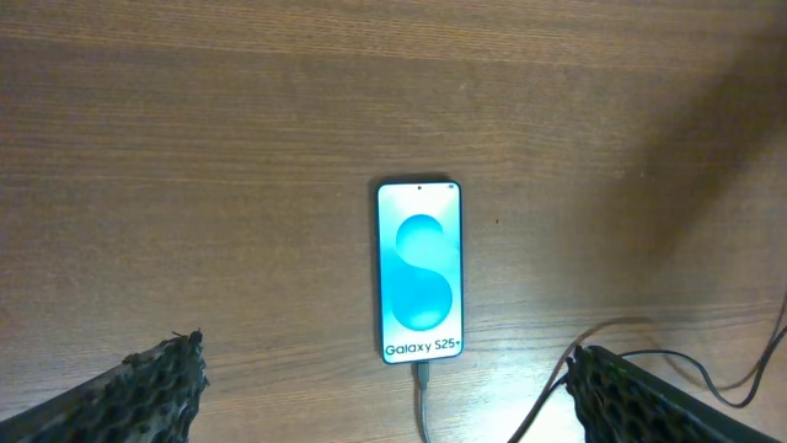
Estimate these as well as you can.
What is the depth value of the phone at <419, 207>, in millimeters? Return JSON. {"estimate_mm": 342}
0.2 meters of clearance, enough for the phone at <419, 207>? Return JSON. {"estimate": true}
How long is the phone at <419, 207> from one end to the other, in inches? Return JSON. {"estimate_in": 6.1}
